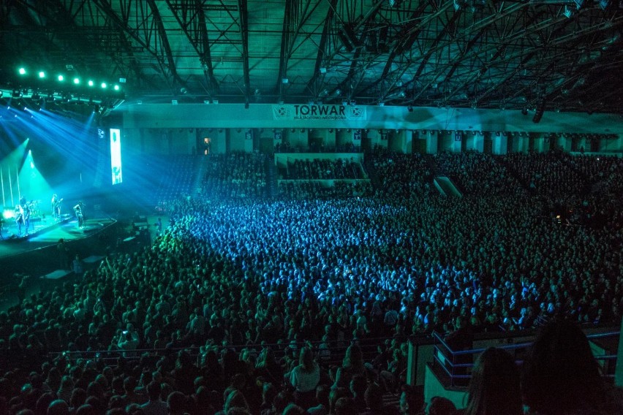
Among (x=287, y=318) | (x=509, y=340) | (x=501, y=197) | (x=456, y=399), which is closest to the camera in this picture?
(x=456, y=399)

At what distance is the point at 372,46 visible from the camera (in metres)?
14.7

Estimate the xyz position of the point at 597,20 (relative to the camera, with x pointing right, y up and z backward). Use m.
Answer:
(11.95, 7.80, -16.69)

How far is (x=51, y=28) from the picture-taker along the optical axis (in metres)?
14.1

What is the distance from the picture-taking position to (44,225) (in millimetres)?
16344

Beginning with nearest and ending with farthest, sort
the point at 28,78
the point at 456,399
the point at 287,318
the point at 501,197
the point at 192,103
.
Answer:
the point at 456,399
the point at 287,318
the point at 28,78
the point at 501,197
the point at 192,103

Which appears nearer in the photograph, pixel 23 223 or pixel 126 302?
pixel 126 302

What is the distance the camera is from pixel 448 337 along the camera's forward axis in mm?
4898

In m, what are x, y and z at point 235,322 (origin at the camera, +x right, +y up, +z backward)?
(-1.29, -1.95, -6.77)

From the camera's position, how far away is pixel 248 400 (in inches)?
155

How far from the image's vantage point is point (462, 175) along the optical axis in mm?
27859

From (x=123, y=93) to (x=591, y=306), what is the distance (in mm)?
19168

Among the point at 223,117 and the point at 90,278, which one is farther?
the point at 223,117

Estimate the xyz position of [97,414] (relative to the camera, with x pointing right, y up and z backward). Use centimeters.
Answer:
(-167, -161, -311)

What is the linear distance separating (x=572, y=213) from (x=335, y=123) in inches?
612

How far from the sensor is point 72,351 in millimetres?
6219

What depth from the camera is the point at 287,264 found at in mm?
10039

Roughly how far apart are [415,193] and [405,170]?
3.13m

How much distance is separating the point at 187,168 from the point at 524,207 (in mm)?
20811

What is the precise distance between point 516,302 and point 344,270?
12.5ft

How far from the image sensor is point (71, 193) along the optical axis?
66.6 ft

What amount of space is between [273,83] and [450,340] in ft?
76.7

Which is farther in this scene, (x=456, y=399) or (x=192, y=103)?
(x=192, y=103)
